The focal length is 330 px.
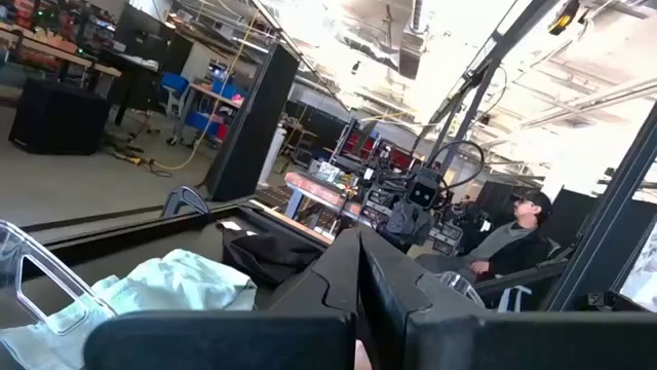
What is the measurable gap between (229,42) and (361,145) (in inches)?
100.52

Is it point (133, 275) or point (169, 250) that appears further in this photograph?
point (169, 250)

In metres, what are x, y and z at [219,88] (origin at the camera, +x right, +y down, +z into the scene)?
(-1.661, -1.474, 4.934)

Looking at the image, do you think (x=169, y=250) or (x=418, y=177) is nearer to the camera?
(x=169, y=250)

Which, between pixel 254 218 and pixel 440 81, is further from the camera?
pixel 440 81

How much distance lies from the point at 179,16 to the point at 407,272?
5.908 meters

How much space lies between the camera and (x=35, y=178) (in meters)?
2.702

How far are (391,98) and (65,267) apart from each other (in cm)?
525.5

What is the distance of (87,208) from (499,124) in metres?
5.185

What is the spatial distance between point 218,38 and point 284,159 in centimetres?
207.5

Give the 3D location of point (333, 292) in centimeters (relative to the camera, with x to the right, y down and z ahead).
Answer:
(0.0, 2.0, 6.5)

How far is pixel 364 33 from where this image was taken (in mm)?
4961

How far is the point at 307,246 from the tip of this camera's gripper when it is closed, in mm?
683

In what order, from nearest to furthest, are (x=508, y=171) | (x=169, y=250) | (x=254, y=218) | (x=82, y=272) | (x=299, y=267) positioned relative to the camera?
(x=82, y=272) → (x=169, y=250) → (x=299, y=267) → (x=254, y=218) → (x=508, y=171)

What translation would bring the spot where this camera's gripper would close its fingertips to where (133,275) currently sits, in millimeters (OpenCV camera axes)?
(-247, 87, 288)

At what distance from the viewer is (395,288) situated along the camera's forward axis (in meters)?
0.067

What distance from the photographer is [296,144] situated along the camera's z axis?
5237 millimetres

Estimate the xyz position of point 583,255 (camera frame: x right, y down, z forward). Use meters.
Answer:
(0.508, 0.135, 0.661)

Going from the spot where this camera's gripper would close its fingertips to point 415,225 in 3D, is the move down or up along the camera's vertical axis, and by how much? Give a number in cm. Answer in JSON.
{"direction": "down", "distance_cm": 4.5}

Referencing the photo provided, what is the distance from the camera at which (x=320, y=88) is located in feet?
17.163

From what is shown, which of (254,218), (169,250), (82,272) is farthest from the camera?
(254,218)

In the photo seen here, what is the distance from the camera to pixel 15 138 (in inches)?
123.48

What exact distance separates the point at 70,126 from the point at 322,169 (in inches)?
109.72

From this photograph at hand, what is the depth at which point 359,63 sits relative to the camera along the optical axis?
513.0 cm

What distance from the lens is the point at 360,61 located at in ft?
16.789

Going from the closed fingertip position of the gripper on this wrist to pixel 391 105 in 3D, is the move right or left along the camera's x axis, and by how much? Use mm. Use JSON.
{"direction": "right", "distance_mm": 933}

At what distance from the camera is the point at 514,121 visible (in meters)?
4.943
